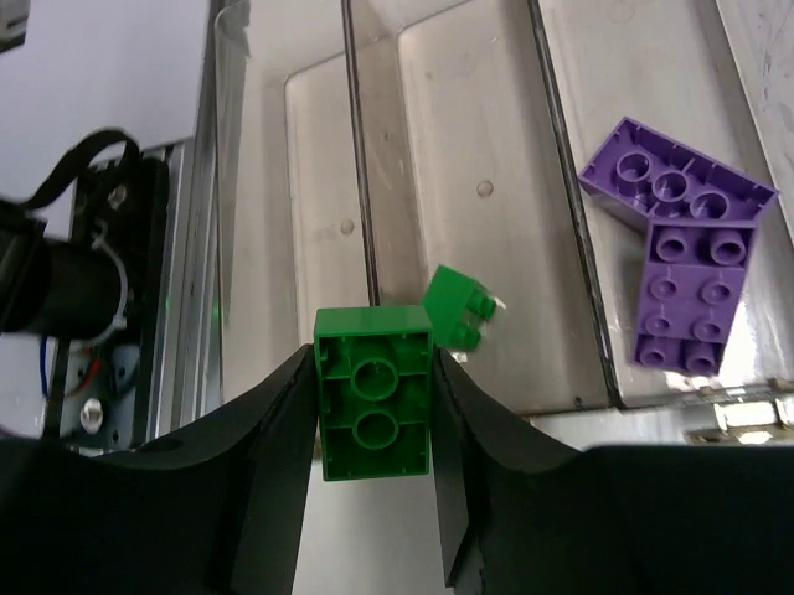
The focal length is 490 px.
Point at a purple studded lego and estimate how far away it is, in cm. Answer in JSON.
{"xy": [699, 207], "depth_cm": 18.9}
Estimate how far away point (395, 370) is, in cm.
12.6
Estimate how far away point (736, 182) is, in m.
0.18
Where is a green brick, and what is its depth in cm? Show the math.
Pixel: (374, 352)
Edges: (371, 308), (379, 476)
Size in pixels = sqrt((379 - 371)**2 + (476 - 308)**2) = 168 px
Real size ~ 4.8 cm
Distance = focal length * real size / size in pixels = 490 * 4.8 / 168 = 14.0 cm
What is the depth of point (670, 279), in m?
0.17
